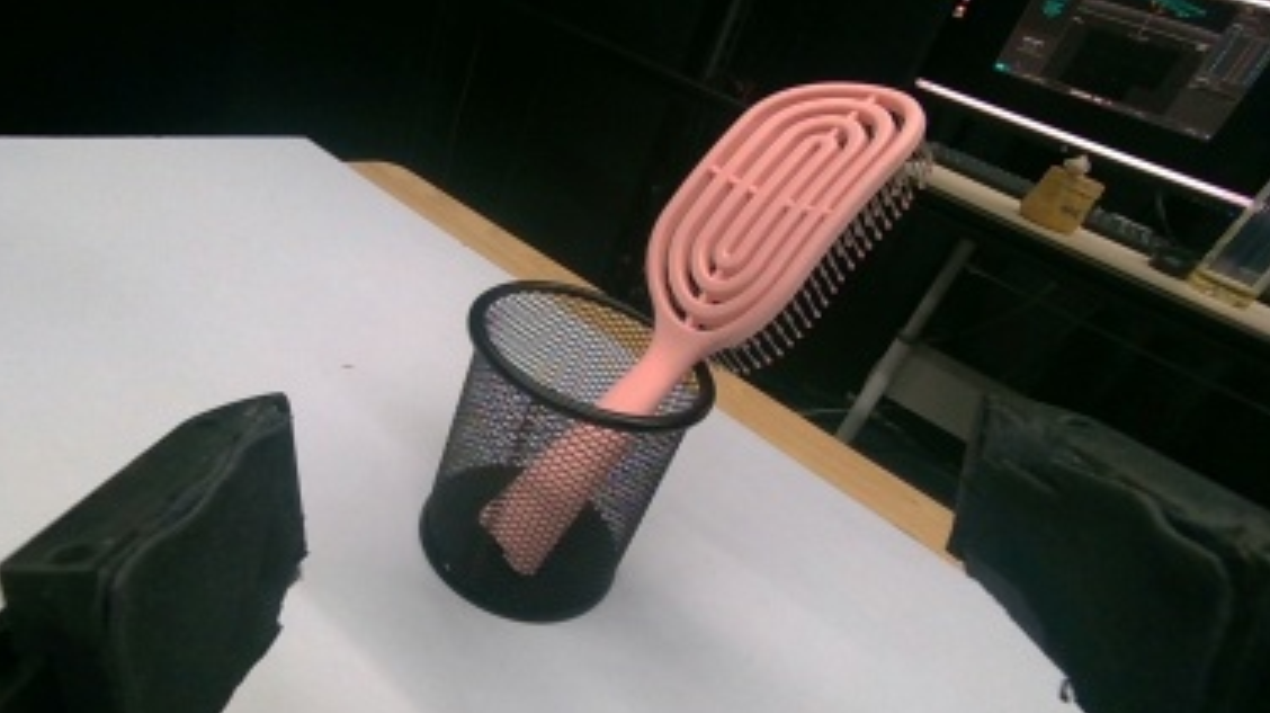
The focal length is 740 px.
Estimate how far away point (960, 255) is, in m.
1.47
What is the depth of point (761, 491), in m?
0.40
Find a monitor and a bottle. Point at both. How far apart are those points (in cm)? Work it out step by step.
Monitor: pixel (1123, 62), depth ≈ 126.2 cm
Bottle: pixel (1058, 204), depth ≈ 106.9 cm
Gap in the image plane ≈ 37.9 cm
Depth gap = 126.2 − 106.9 = 19.3 cm
Straight-line distance = √(gap in the image plane² + depth gap²) = √(37.9² + 19.3²) = 42.5 cm
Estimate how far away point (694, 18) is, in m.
1.43
